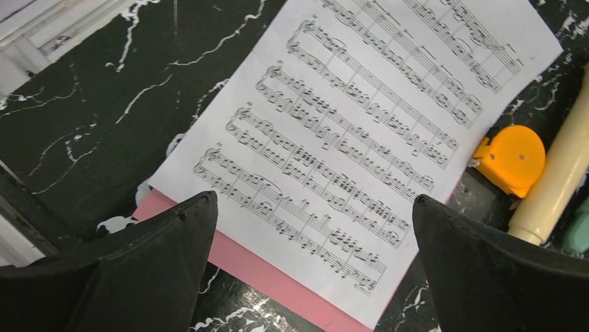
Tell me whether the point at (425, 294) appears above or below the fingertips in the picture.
below

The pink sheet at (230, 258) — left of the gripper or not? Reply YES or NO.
YES

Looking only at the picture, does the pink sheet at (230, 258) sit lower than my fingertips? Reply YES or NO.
YES

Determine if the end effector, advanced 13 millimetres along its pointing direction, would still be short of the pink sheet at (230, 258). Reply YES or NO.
YES

